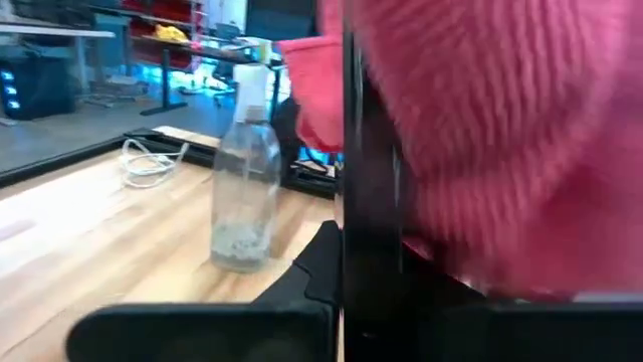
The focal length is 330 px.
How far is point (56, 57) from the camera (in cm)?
323.5
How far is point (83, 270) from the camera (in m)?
0.38
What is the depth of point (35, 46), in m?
3.20
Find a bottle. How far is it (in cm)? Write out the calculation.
Location: (248, 157)
Edges: (214, 187), (278, 191)
Apparent span = sqrt((278 - 214)^2 + (191 - 187)^2) = 64 px
Actual span ≈ 7.6 cm
Distance from the camera = focal length * actual span / apparent span = 330 * 7.6 / 64 = 39.2 cm
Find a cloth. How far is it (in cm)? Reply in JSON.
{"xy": [529, 152], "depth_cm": 7.4}
